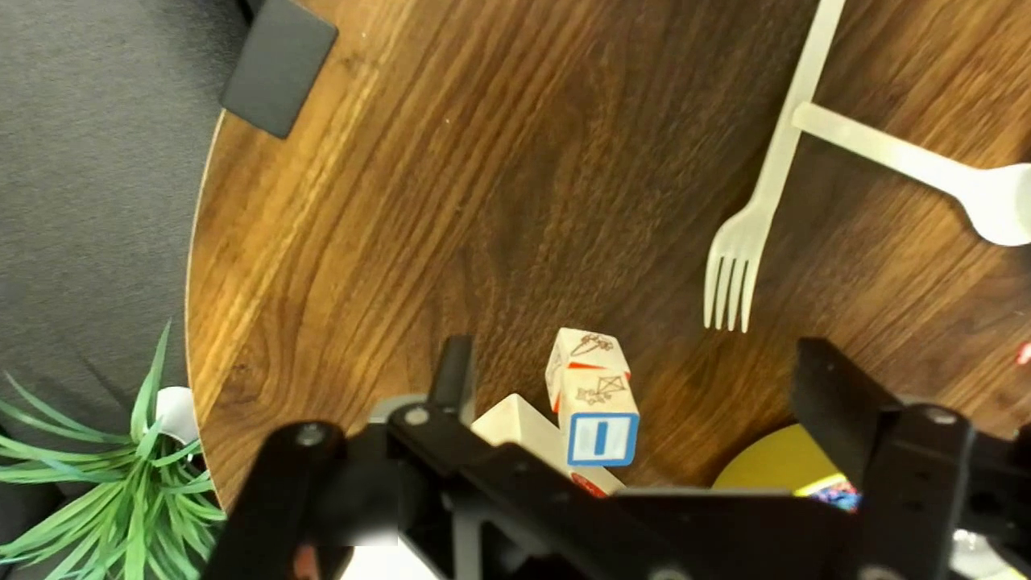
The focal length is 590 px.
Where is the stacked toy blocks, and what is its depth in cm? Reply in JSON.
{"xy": [599, 412], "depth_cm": 24.1}
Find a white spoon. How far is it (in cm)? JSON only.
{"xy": [902, 157], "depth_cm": 25.0}
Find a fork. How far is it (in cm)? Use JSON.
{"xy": [748, 233], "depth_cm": 27.0}
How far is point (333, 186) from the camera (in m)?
0.249
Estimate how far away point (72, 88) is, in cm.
80.2
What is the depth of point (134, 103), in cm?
82.1
